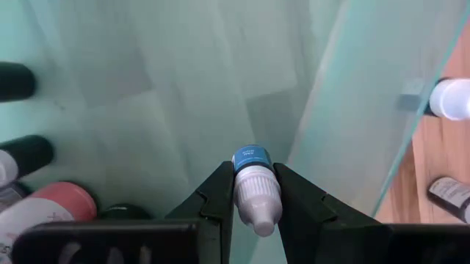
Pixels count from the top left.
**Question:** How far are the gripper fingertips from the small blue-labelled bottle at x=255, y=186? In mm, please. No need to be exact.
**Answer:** 28 mm.

